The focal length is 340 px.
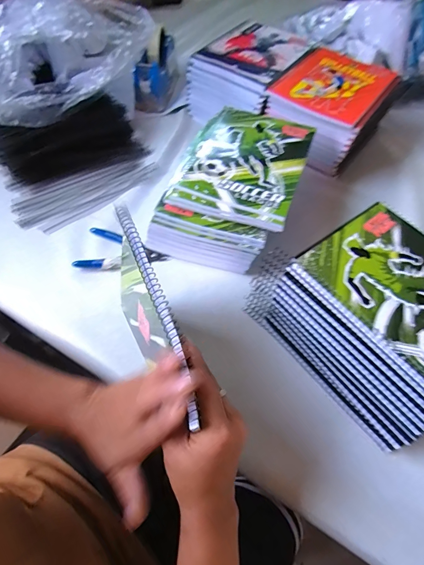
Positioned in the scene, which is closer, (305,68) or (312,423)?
(312,423)

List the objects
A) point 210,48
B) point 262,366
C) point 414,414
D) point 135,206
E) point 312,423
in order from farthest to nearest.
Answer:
point 210,48
point 135,206
point 262,366
point 312,423
point 414,414

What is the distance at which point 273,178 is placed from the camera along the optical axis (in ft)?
1.465

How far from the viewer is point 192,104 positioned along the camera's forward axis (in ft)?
2.156

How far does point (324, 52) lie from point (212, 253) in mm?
460

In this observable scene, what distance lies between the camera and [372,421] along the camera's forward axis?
35.7cm

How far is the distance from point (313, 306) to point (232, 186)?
0.186 metres

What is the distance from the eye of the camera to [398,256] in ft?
1.186

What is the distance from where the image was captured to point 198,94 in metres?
0.633

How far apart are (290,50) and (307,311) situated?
513mm

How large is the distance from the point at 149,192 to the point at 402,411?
0.450 m

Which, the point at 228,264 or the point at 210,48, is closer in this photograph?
the point at 228,264

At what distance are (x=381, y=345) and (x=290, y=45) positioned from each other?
581mm

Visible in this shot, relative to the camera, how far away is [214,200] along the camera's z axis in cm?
42.8

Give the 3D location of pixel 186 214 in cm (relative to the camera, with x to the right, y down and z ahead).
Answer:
(-3.3, -8.8, 44.4)

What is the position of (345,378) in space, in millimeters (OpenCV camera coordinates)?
(142, 102, 364)

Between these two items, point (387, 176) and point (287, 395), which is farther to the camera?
point (387, 176)

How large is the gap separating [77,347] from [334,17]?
785 mm

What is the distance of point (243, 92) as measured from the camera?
22.40 inches

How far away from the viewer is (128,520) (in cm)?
25.2

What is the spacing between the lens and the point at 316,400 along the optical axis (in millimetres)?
386

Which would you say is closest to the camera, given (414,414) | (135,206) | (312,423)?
(414,414)

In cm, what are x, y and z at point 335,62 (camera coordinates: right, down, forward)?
(21.6, -38.5, 59.9)
